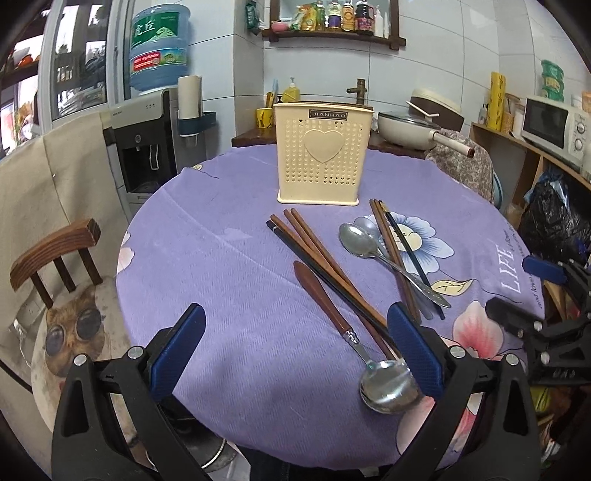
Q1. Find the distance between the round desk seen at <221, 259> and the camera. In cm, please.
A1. Around 24.8 cm.

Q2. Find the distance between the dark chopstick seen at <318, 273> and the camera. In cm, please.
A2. Around 22.8 cm.

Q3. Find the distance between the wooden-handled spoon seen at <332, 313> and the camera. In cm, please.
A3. Around 18.6 cm.

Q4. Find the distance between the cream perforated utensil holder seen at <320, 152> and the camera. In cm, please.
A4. Around 31.0 cm.

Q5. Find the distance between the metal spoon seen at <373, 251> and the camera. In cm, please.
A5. Around 25.3 cm.

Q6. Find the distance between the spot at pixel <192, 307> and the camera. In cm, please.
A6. Around 9.9 cm.

